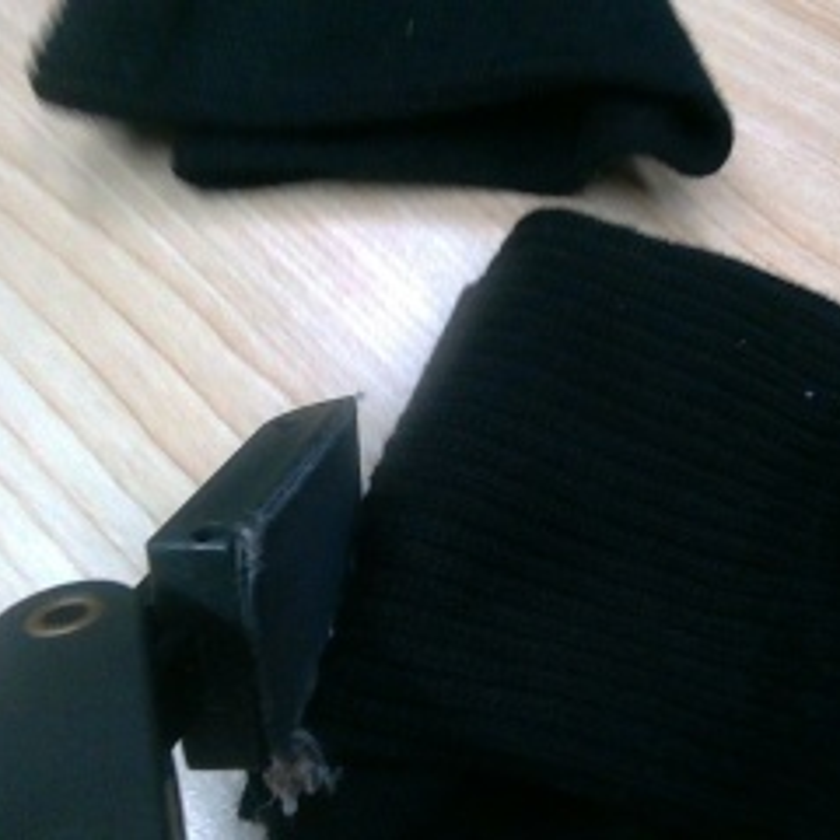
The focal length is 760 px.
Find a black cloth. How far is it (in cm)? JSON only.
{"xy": [449, 92], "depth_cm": 12.4}
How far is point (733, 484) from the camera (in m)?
0.092
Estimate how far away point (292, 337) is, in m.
0.126
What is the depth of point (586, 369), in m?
0.091
